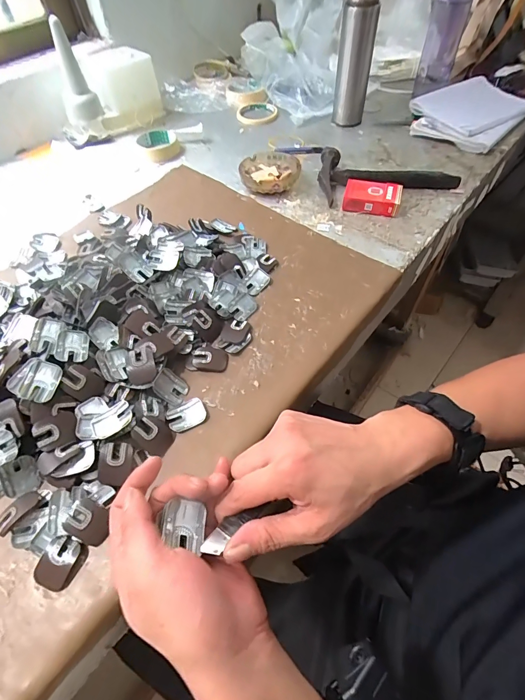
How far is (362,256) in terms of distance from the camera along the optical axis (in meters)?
0.528

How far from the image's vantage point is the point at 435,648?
0.993 ft

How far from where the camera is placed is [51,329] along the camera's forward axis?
0.380 m

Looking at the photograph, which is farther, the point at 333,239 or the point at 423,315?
the point at 423,315

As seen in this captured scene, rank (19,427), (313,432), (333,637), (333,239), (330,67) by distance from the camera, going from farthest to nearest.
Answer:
1. (330,67)
2. (333,239)
3. (333,637)
4. (19,427)
5. (313,432)

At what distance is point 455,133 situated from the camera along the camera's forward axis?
693mm

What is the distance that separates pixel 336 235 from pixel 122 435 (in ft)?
1.371

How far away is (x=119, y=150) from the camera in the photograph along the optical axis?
0.741m

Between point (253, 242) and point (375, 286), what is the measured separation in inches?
7.55

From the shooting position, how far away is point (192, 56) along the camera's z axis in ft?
3.094

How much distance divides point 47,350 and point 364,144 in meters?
0.703

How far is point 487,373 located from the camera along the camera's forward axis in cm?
33.5

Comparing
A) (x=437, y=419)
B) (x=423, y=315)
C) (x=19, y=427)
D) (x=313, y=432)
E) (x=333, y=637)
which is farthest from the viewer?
(x=423, y=315)

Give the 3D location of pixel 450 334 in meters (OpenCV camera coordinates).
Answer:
(0.683, -0.056, 1.318)

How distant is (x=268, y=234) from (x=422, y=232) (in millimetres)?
238

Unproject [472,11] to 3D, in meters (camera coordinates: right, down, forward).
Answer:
(0.484, -0.780, 0.834)

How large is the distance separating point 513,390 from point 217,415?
28.2cm

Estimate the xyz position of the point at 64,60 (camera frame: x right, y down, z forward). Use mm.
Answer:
(-382, -560, 699)

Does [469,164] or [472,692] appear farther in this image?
[469,164]

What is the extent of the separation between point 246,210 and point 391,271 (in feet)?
0.884

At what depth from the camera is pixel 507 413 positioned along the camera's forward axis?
32.0cm

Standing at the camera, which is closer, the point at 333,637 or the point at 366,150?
the point at 333,637

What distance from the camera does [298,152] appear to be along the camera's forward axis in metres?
0.717
